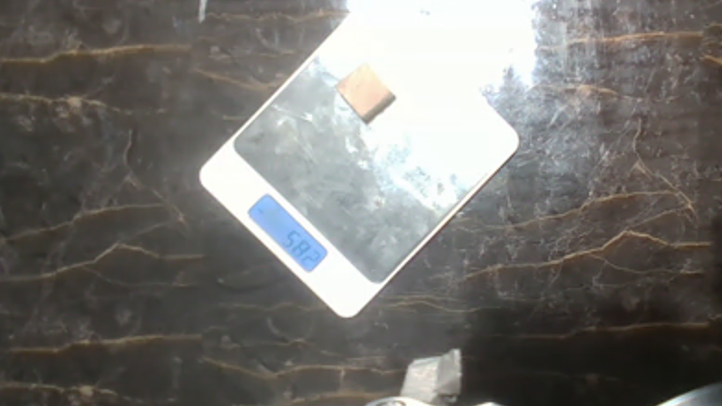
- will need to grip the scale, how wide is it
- 12.5 cm
